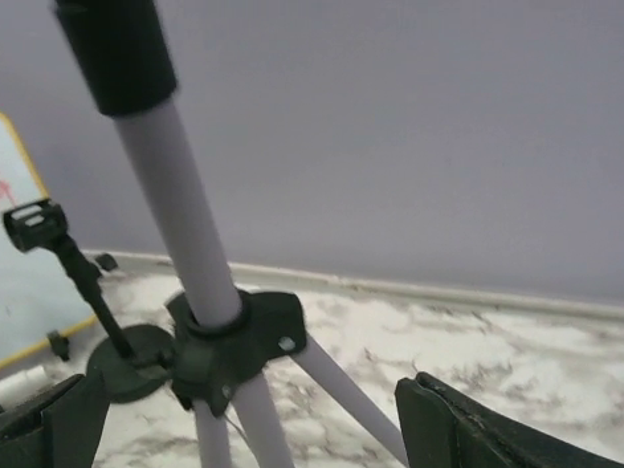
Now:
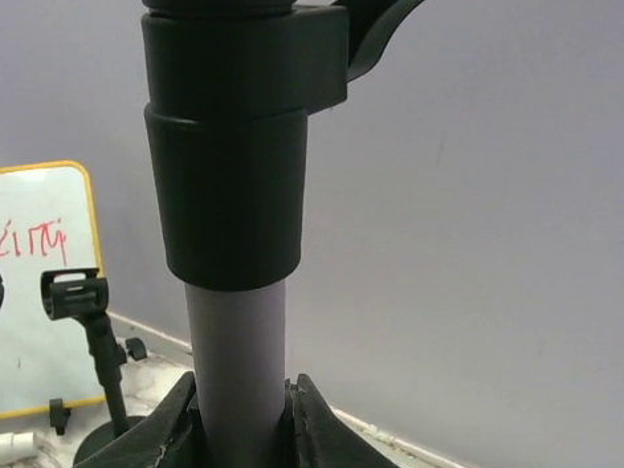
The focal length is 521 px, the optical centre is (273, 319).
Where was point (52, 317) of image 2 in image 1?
[23, 250]
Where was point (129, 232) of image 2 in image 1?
[65, 166]
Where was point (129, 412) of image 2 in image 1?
[120, 325]
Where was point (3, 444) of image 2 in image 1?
[20, 382]
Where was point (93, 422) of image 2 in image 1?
[91, 343]
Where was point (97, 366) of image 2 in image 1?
[77, 286]
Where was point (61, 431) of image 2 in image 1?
[66, 358]
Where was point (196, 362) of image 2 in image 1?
[134, 174]
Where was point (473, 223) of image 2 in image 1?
[365, 61]
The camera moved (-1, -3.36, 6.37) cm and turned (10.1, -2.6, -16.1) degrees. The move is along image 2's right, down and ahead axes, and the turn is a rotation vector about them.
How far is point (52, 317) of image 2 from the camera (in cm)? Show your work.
In image 1: (23, 250)
Lens distortion: small
With the camera's turn undone = (23, 250) rotated by (-10.1, 2.6, 16.1) degrees = (71, 281)
Shift in y = 281 - 317 = -36 px
Pixels from centre = 281 - 319 = -38 px
Depth = (focal length * move down - pixels from centre * move ahead) / shift = (521 * (-3.36) - (-38) * 6.37) / (-36) = (-1750.56 - (-242.06)) / (-36) = -1508.5 / (-36) = 41.9 cm
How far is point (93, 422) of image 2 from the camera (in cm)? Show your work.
In image 1: (91, 343)
Lens distortion: small
With the camera's turn undone = (91, 343) rotated by (-10.1, 2.6, 16.1) degrees = (102, 386)
Shift in y = 386 - 422 = -36 px
Pixels from centre = 386 - 319 = 67 px
Depth = (focal length * move down - pixels from centre * move ahead) / shift = (521 * (-3.36) - 67 * 6.37) / (-36) = (-1750.56 - 426.79) / (-36) = -2177.35 / (-36) = 60.5 cm
